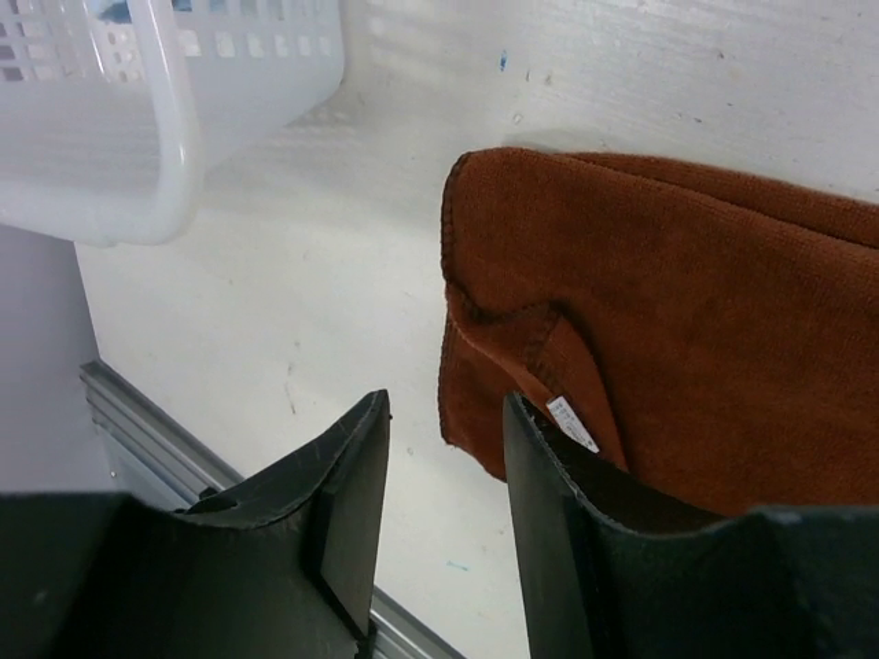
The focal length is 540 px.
Relative to my fingers, the rust reddish-brown towel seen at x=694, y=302 is on my right.
Ignoring sideways offset, the rust reddish-brown towel is ahead of the fingertips along the gripper's pointing direction by 3.7 centimetres.
